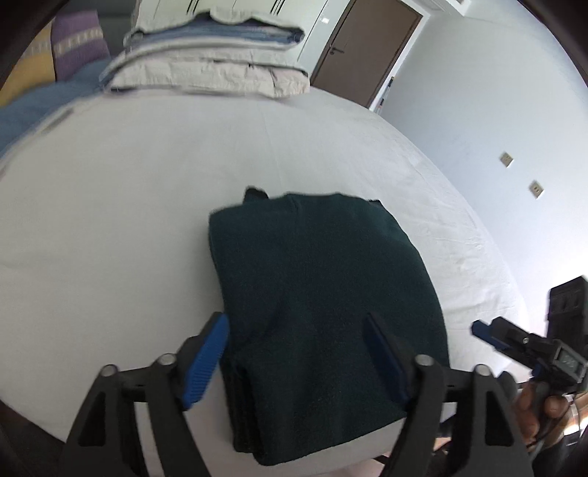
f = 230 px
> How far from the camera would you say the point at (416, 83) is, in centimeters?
174.7
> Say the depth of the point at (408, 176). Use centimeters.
51.3
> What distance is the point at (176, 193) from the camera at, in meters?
0.223
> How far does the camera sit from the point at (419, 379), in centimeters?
6.1
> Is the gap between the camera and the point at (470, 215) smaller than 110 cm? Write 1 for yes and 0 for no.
1
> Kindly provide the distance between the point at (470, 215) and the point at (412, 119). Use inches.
79.7
